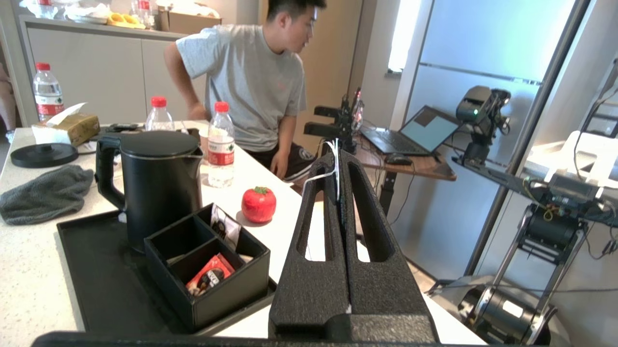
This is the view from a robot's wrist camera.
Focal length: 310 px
<question>Could you estimate how much farther the spot at pixel 475,28 is from the camera than the spot at pixel 545,331 (cm)? Reply in plain English.</question>
<answer>The camera's distance to the spot at pixel 475,28 is greater than its distance to the spot at pixel 545,331 by 29 cm.</answer>
<question>i need the depth for the spot at pixel 558,256
Measure in cm. Reply in plain English.</question>
<answer>The camera is separated from the spot at pixel 558,256 by 101 cm.</answer>
<question>Looking at this photo, what's the depth of the spot at pixel 526,37 (cm)? Reply in plain English.</question>
<answer>The spot at pixel 526,37 is at a depth of 129 cm.</answer>
<question>depth of the spot at pixel 403,179
Measure in cm. Reply in plain English.</question>
<answer>Relative to the camera, the spot at pixel 403,179 sits at a depth of 184 cm.</answer>
<question>How much distance separates the camera from the spot at pixel 62,195 (cm)? Reply in plain English.</question>
<answer>The camera is separated from the spot at pixel 62,195 by 65 cm.</answer>
<question>Give the depth of the spot at pixel 553,231 relative to the camera. Measure in cm. Reply in plain English.</question>
<answer>The spot at pixel 553,231 appears at a camera distance of 101 cm.</answer>
